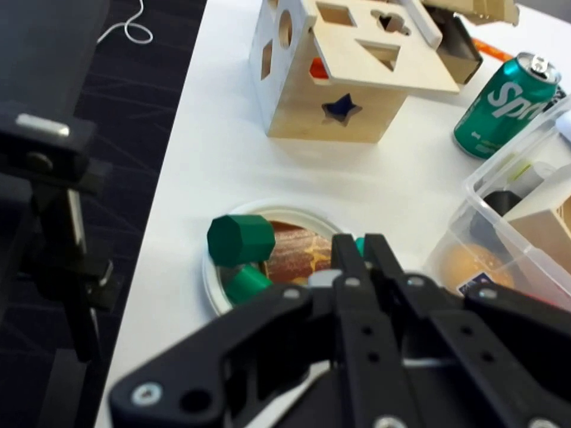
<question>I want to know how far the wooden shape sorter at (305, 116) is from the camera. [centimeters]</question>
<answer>46.9 cm</answer>
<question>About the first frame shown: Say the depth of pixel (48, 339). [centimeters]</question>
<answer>105.9 cm</answer>
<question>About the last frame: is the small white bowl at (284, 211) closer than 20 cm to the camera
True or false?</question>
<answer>false</answer>
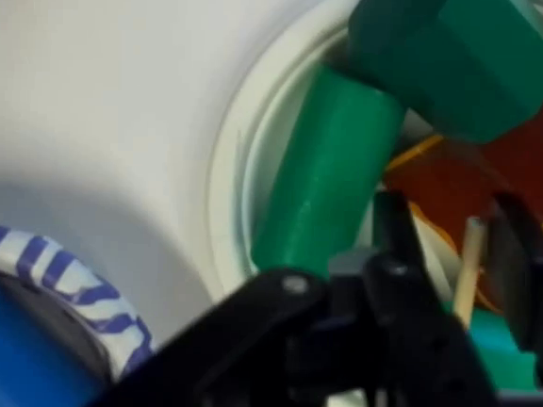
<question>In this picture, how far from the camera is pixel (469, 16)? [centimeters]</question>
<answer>15.3 cm</answer>
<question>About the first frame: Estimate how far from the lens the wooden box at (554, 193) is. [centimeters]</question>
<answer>38.7 cm</answer>
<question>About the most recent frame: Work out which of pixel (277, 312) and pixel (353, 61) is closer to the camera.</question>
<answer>pixel (277, 312)</answer>
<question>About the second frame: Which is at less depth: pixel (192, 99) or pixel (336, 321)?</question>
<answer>pixel (336, 321)</answer>
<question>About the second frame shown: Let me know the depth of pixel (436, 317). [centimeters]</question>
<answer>10.4 cm</answer>
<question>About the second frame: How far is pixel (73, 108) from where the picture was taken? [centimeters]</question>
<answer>23.6 cm</answer>
